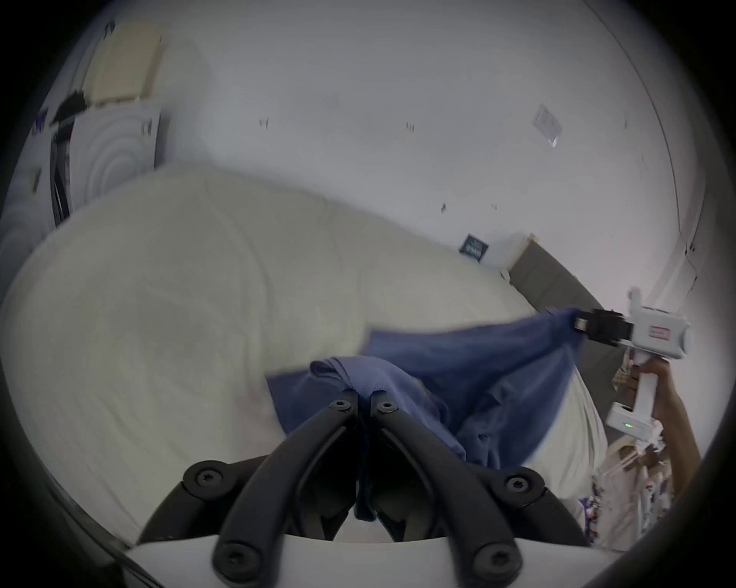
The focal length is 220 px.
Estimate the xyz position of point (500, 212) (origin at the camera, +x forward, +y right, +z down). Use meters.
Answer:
(1.038, 0.748, -0.473)

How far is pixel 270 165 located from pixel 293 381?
1.004 meters

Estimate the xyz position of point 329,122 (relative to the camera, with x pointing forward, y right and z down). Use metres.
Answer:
(0.755, -0.171, -0.761)

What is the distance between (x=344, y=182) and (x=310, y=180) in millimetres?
162

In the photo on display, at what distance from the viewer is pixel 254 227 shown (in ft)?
1.641

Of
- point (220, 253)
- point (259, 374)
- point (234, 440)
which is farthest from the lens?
point (220, 253)

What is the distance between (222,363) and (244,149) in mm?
1032

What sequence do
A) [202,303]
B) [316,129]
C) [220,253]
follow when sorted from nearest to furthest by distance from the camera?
[202,303] < [220,253] < [316,129]

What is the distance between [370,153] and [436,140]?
12.50 inches

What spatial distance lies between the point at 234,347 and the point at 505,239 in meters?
1.416

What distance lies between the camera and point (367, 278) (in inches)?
21.31

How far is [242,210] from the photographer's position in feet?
1.770

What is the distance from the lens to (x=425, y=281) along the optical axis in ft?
2.174

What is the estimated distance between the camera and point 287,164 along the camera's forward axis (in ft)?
2.821

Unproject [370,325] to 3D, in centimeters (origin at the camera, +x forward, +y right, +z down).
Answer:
(42.3, 0.3, 5.9)

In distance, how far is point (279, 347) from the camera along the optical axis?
30.8 centimetres

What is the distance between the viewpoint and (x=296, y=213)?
65.7 cm

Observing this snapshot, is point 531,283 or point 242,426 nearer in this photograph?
point 242,426

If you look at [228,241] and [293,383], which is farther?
[228,241]

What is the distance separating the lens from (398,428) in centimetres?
7.1

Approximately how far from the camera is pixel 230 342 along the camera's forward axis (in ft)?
0.901

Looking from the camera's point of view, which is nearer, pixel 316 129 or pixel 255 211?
pixel 255 211

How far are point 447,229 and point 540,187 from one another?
673 mm
